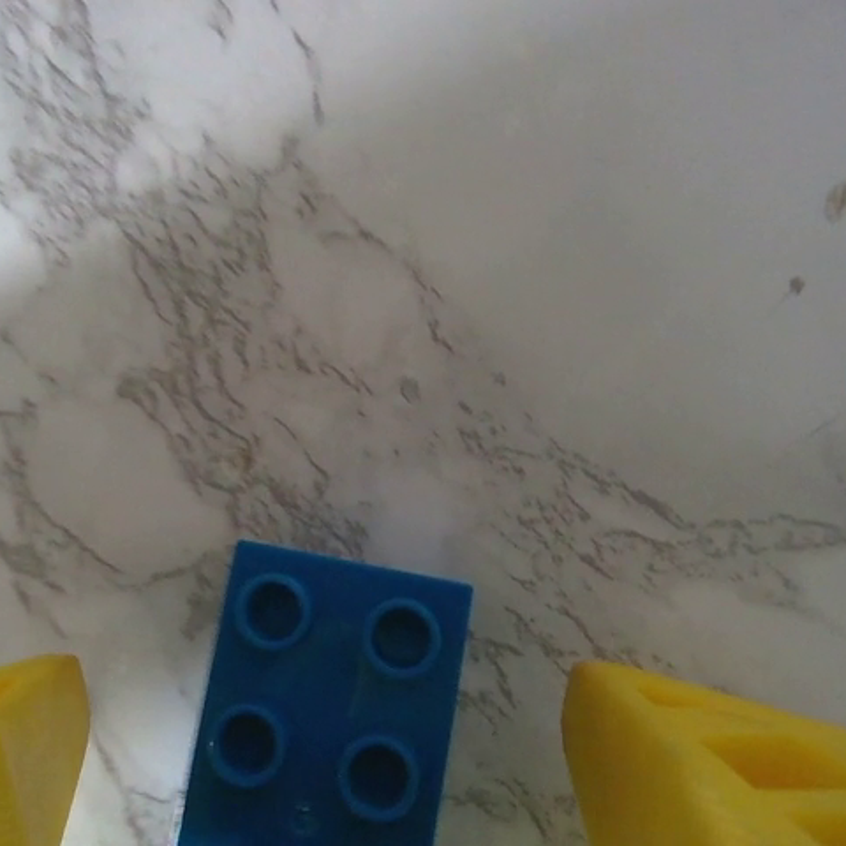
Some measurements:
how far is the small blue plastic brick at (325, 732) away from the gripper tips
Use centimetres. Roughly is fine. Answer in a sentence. The gap between the jaw tips and the small blue plastic brick at (325, 732) is about 1 cm.
